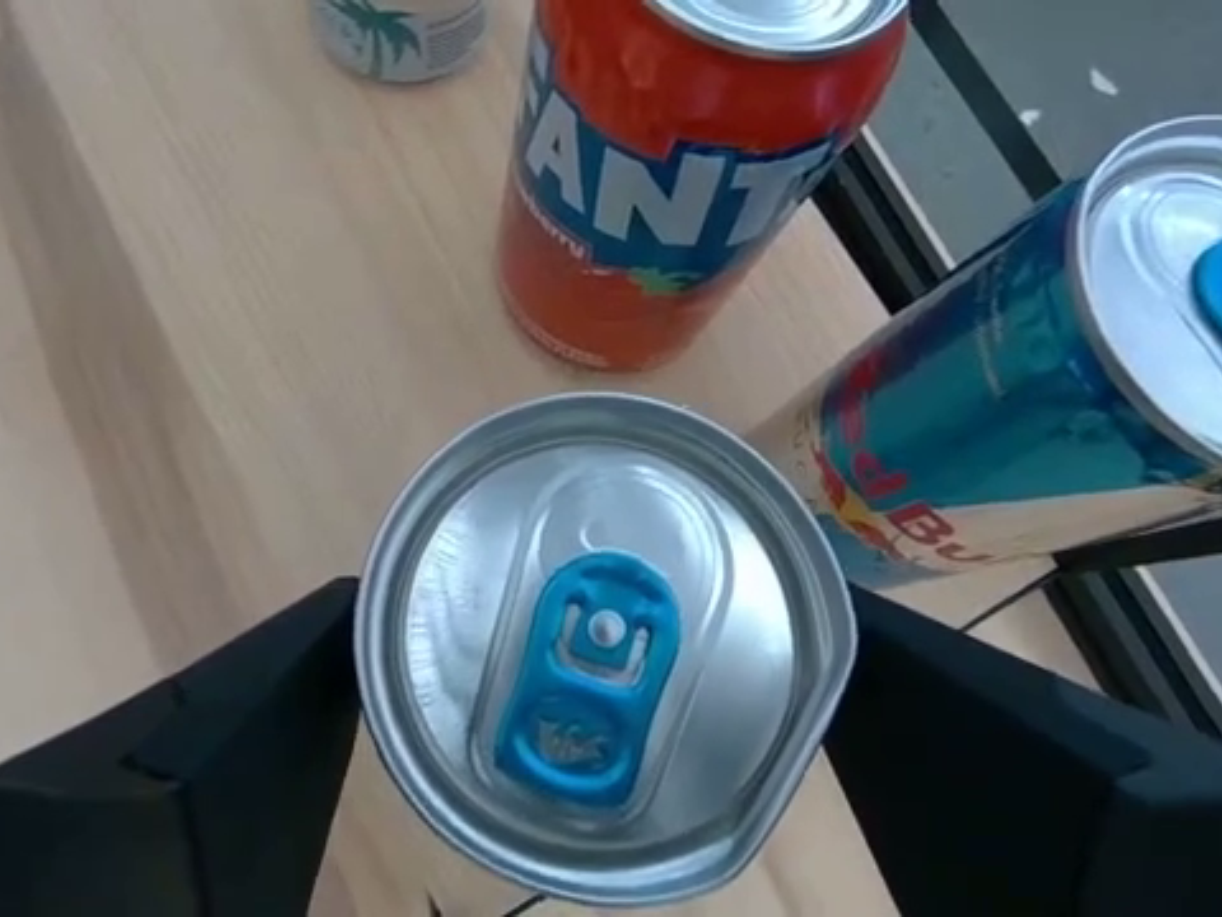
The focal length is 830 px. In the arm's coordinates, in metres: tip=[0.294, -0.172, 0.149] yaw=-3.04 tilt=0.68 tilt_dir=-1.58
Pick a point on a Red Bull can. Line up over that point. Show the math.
Red Bull can: pixel (1131, 383)
Going straight down, the gripper lands at: (595, 603)
Gap right in the picture ≈ 0.068 m
Gap up in the picture ≈ 0.027 m
Picture right, in the arm's axes = (cos(yaw), sin(yaw)) = (cos(-3.04), sin(-3.04)) = (-0.995, -0.101)
Picture up, in the arm's axes = (-sin(yaw), cos(yaw)) = (0.101, -0.995)
Move = gap right × picture right + gap up × picture up = 0.068 × (-0.995, -0.101) + 0.027 × (0.101, -0.995) = (-0.065, -0.034) m
Goal = tip + move = (0.294, -0.172) + (-0.065, -0.034) = (0.229, -0.206) m
Distance to move = √((-0.065)² + (-0.034)²) = 0.073 m
Lined up to begin with (within 0.02 m)? 0.073 ≥ 0.02, so no
